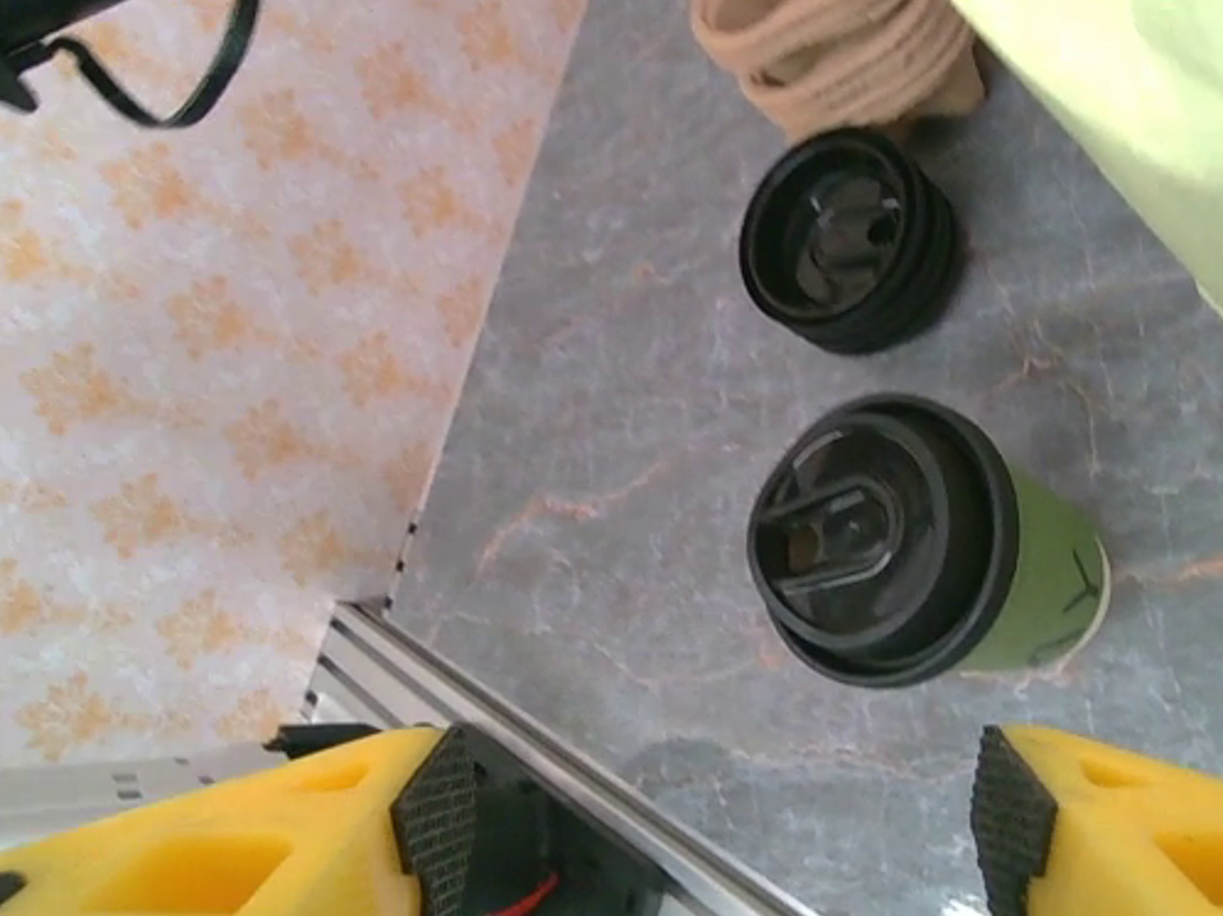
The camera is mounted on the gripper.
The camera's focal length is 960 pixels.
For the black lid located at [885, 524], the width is 0.080 meters.
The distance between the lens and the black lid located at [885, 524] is 0.277 meters.
